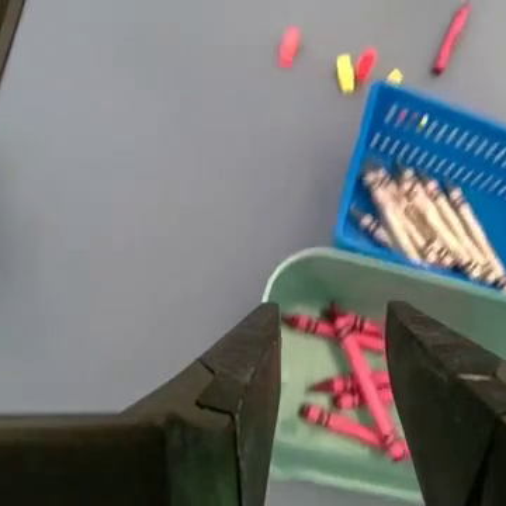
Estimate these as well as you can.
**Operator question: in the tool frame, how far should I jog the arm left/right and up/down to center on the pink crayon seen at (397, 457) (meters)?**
0.045 m right; 0.134 m down

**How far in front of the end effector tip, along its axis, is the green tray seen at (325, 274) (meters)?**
0.126 m

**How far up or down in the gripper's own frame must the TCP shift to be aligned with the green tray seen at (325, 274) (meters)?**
0.040 m down

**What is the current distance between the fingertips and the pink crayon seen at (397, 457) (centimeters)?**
17.1 cm

